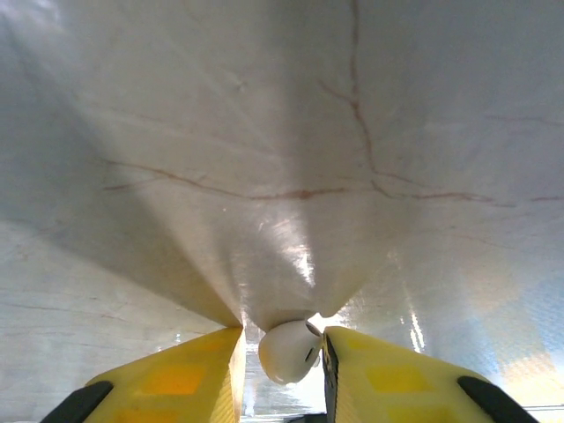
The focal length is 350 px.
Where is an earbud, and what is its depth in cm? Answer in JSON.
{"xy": [286, 352], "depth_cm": 8.3}
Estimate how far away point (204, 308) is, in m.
0.076
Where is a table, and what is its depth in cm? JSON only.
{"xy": [265, 132], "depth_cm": 3.7}
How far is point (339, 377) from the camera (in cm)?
6.7
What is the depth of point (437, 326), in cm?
10.2
